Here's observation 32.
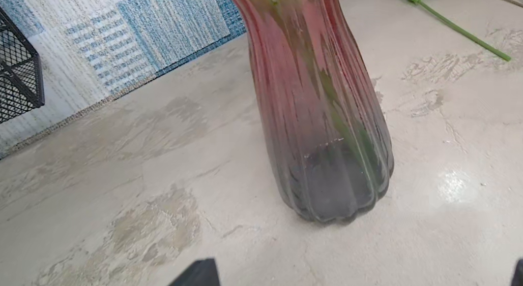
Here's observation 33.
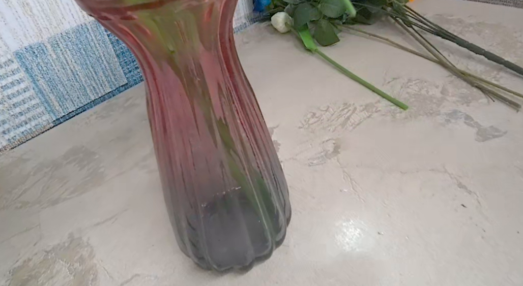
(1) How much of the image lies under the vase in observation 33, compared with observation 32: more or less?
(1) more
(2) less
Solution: 2
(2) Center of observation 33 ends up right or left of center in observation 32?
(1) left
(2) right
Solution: 2
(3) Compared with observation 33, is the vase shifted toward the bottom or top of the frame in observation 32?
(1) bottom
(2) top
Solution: 2
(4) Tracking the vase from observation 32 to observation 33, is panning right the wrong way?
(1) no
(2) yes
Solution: 2
